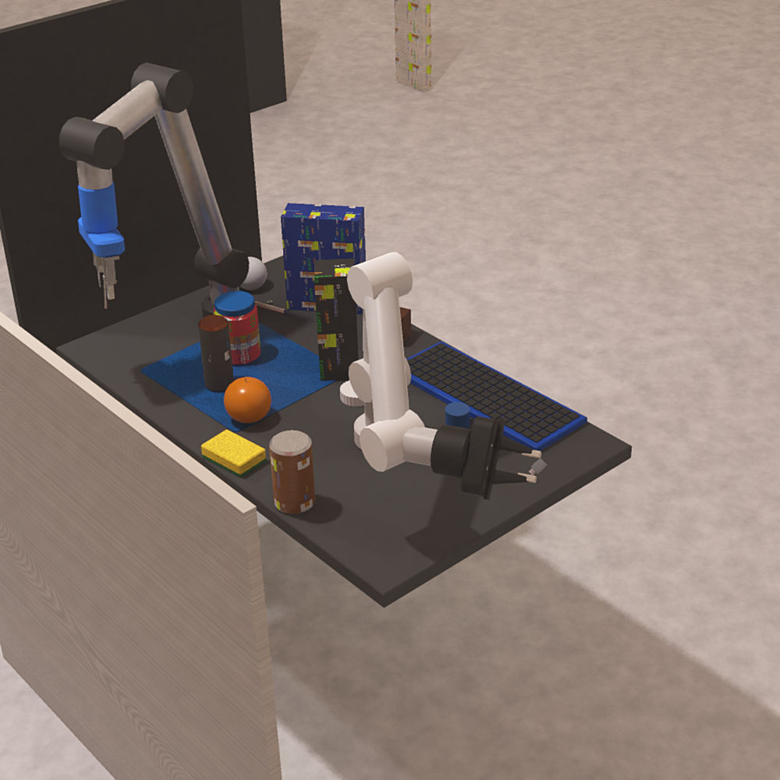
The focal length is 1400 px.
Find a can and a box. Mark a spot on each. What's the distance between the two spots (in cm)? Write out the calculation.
Can: pixel (216, 352), depth ≈ 246.8 cm
Box: pixel (317, 242), depth ≈ 266.8 cm
Difference in the image plane ≈ 27.5 cm
Depth difference = 266.8 − 246.8 = 20.0 cm
Straight-line distance = √(difference in the image plane² + depth difference²) = √(27.5² + 20.0²) = 34.0 cm
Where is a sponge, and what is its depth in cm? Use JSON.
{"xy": [233, 453], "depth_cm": 231.5}
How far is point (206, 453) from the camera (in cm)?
233.8
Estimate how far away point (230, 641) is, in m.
1.956
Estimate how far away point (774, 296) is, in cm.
410.0
